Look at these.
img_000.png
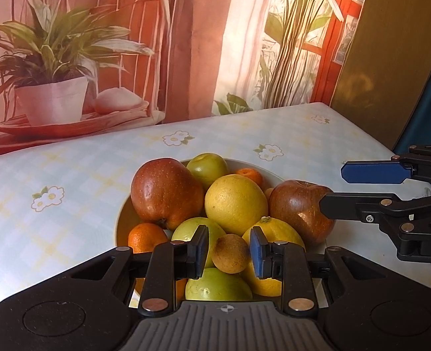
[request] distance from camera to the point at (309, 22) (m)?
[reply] 0.459 m.
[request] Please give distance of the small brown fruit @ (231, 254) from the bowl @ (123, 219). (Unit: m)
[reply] 0.104 m.
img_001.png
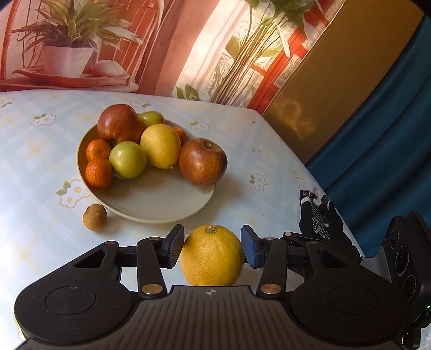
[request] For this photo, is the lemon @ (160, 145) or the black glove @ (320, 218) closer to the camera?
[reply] The lemon.
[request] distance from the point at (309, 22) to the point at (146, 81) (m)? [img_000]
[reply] 0.385 m.
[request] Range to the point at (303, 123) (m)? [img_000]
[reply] 0.450 m.
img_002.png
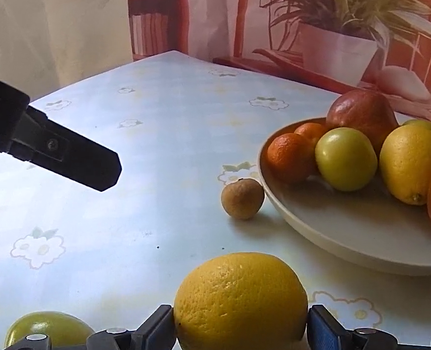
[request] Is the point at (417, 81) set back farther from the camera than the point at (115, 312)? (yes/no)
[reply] Yes.
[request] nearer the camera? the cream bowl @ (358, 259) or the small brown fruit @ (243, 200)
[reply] The cream bowl.
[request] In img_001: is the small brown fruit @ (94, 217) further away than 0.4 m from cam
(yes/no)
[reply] No.
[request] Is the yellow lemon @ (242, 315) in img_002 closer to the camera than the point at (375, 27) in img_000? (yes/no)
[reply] Yes.
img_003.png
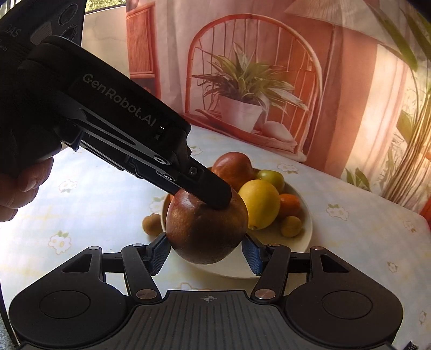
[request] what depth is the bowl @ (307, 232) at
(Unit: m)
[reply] 0.223 m.
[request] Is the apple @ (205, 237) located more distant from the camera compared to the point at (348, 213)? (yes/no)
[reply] No.
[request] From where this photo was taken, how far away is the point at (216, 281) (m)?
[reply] 0.199 m.
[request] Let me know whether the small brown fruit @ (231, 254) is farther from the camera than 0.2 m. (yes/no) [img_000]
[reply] No.
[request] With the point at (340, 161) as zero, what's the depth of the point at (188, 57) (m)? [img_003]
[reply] 0.088 m.
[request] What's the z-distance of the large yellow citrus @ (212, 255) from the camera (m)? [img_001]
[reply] 0.144 m.
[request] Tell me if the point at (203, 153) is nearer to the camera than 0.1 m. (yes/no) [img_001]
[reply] No.
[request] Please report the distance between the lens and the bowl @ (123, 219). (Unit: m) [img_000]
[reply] 0.205 m.
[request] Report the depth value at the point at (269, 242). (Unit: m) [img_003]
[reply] 0.233 m.
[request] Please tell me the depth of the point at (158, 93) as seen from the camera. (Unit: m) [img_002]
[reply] 0.470 m.
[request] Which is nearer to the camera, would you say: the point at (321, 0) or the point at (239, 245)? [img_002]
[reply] The point at (239, 245).
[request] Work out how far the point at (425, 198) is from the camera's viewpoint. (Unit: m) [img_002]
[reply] 0.224 m.
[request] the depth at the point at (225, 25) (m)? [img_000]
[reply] 0.411 m.
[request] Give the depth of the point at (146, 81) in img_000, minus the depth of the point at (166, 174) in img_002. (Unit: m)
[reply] 0.111 m.
